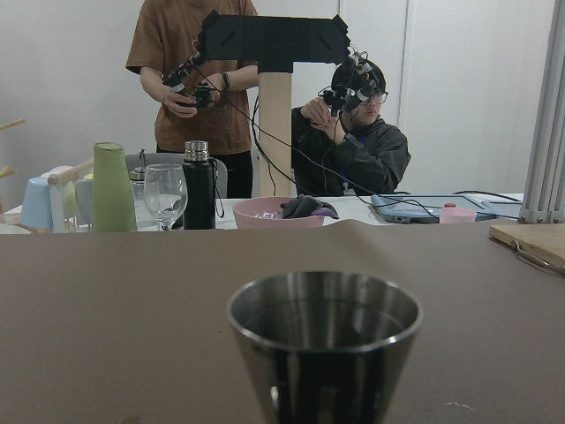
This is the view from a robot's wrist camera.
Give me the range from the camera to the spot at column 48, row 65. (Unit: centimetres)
~224.2 cm
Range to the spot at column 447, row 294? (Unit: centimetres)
~45.4 cm
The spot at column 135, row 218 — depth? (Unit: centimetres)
~73.4 cm
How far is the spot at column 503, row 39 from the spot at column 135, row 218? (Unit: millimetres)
~2808 mm
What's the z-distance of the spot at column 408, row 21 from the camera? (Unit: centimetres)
~255.2 cm
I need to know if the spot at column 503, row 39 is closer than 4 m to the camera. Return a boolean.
true
